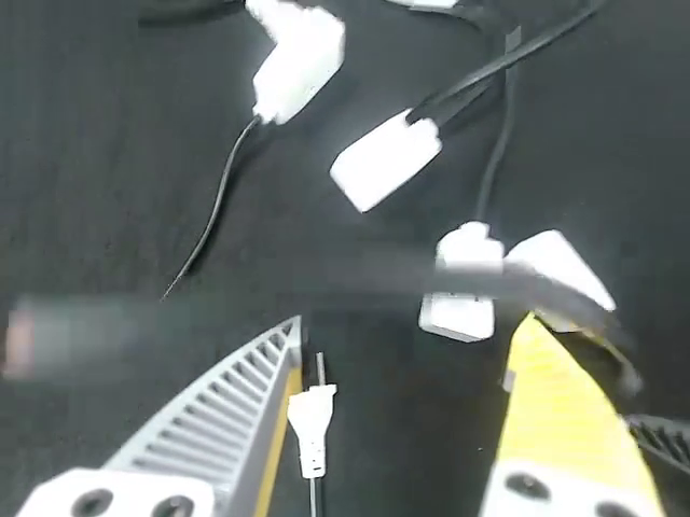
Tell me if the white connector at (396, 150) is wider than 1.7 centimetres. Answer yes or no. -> yes
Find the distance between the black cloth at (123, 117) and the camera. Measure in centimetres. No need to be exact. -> 25 centimetres
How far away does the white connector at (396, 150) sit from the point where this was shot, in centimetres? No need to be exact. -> 24 centimetres
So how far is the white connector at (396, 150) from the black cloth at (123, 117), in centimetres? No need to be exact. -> 14 centimetres
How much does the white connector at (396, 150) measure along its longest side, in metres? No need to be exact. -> 0.06 metres
